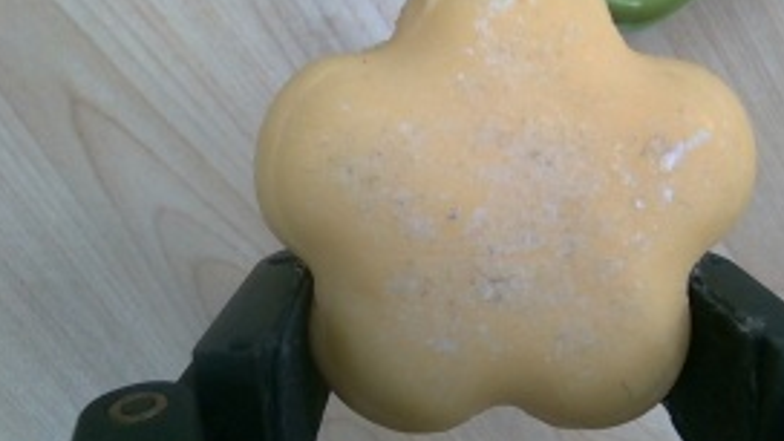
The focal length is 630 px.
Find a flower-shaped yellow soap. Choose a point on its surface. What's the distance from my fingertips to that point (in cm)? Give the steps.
Where the fingertips would meet: at (504, 307), depth: about 11.2 cm
Flower-shaped yellow soap: at (502, 162), depth: about 6.6 cm
Forward = object depth - fingertip depth = 6.6 - 11.2 = -4.6 cm
Right of the fingertips: about -0.4 cm
Down from the fingertips: about -1.8 cm
Total distance = sqrt(forward^2 + right^2 + down^2) = sqrt((-4.6)^2 + (-0.4)^2 + (-1.8)^2) = 5.0 cm
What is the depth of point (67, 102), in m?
0.144
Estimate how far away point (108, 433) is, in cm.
6.3
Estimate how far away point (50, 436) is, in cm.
15.1
